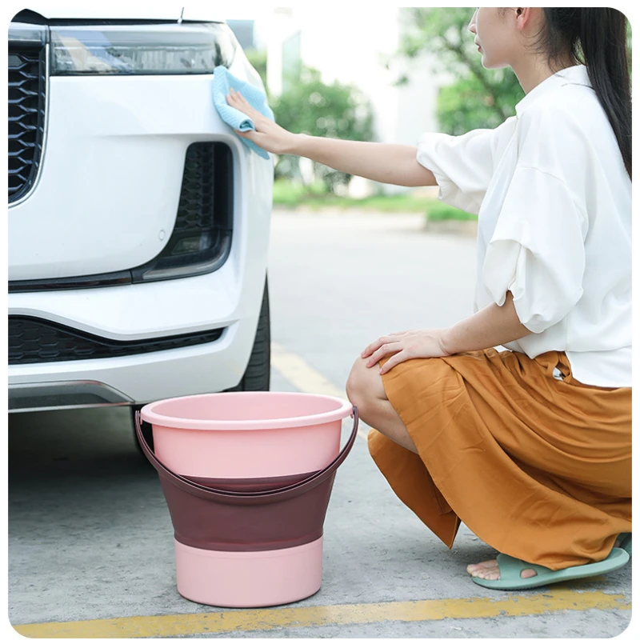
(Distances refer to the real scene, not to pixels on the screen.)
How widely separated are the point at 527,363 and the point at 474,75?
43.5 feet

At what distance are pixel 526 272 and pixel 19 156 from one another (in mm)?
1165

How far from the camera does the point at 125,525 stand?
102 inches

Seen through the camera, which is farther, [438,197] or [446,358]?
[438,197]

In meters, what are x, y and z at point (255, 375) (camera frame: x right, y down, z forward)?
(-0.18, 0.16, 2.84)

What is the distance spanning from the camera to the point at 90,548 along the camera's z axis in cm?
242

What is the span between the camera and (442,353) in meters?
2.22

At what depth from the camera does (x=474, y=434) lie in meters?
2.13

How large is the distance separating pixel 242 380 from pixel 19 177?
866mm

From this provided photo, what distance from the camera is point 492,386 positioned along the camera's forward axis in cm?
216

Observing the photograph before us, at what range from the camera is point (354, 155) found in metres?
2.66

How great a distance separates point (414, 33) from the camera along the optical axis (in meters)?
16.3

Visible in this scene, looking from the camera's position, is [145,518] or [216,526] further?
[145,518]

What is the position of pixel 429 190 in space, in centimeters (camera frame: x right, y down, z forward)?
(279, -332, 2562)

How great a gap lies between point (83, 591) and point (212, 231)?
0.93 m

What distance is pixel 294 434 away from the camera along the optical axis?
6.55ft

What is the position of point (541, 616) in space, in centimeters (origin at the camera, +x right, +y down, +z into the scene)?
(45, 60, 204)

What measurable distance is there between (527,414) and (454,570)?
1.37ft

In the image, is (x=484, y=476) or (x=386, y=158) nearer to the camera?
(x=484, y=476)

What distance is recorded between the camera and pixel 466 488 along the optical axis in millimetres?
2150

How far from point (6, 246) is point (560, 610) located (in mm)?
1431
